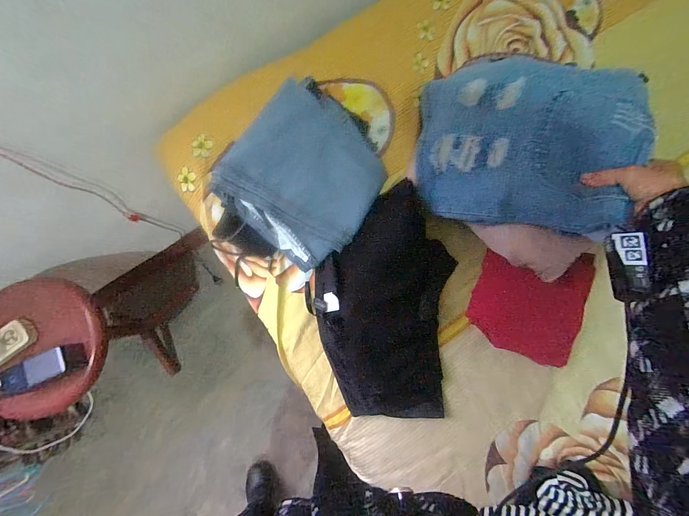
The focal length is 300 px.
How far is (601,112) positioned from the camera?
397 mm

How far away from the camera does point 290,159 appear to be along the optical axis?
1.540ft

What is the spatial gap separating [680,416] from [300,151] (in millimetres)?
493

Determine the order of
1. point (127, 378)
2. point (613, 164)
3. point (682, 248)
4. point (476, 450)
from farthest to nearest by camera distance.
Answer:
point (127, 378) > point (476, 450) > point (613, 164) > point (682, 248)

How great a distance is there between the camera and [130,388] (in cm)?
107.3

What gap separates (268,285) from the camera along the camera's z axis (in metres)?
0.537

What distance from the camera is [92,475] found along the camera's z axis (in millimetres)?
1043

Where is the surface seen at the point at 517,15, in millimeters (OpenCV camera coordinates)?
(338, -476, 595)

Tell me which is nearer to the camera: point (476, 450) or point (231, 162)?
point (231, 162)

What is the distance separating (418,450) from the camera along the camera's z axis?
1.705 feet

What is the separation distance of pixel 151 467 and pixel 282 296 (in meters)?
1.044

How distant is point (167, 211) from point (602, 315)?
1019 millimetres

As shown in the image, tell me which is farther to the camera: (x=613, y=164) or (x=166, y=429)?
(x=166, y=429)

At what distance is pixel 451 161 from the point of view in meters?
0.451

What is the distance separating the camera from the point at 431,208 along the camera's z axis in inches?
18.97

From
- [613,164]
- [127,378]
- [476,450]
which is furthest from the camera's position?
[127,378]

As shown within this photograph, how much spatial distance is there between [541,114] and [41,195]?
2.860 ft

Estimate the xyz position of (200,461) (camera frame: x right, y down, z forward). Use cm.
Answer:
(-51.1, 72.6, 108.1)

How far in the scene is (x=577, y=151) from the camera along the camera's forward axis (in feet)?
1.302

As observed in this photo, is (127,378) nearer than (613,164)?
No

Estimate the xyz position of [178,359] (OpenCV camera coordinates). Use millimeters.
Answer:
(-599, 369, 1100)

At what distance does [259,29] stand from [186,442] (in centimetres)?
127.4

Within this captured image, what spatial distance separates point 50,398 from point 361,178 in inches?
30.13
